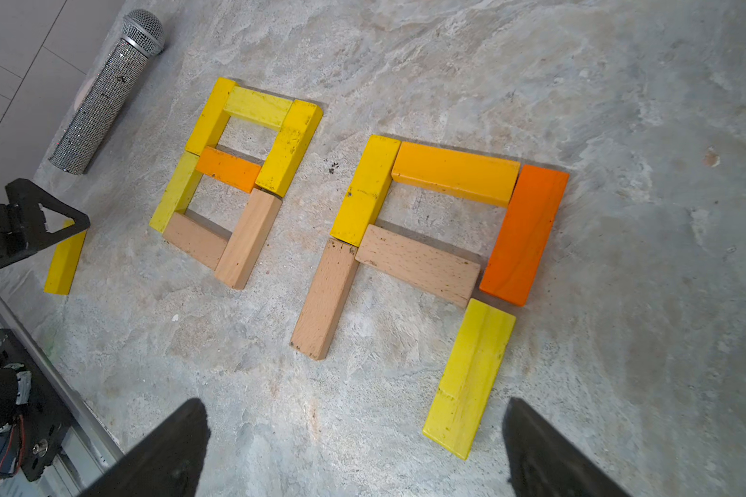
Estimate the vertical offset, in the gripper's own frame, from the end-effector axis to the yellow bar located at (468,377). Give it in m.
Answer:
0.086 m down
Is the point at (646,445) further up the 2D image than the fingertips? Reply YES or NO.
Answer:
NO
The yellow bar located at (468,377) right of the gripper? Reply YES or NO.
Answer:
YES
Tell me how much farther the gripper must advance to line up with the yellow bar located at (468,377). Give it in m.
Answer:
0.085 m
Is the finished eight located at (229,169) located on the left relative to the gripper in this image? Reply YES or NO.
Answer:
YES
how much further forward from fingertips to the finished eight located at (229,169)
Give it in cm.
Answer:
26.5 cm
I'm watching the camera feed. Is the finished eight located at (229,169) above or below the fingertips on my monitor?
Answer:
above
